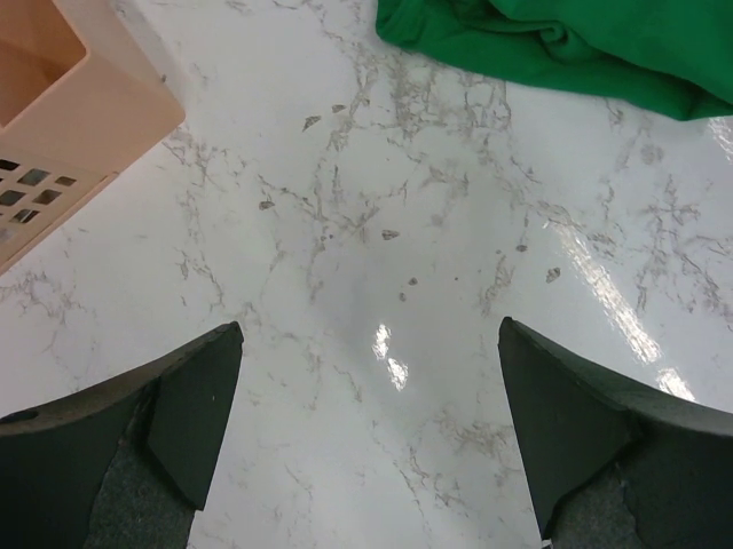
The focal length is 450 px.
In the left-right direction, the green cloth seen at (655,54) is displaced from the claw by 0.155 meters right.
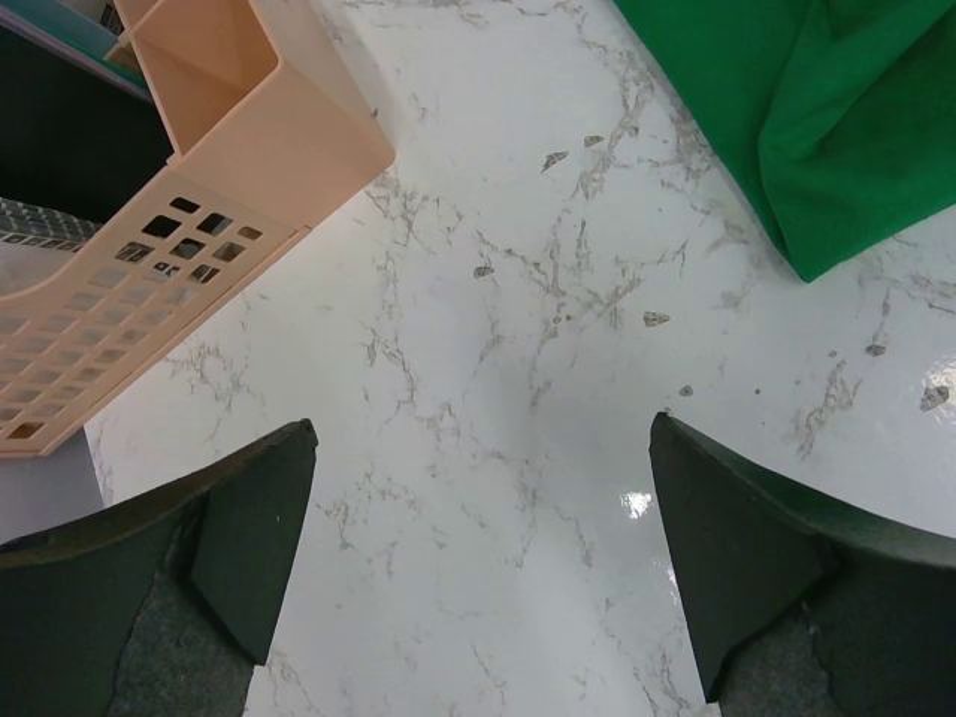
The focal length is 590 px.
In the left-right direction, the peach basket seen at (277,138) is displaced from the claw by 0.092 meters left.
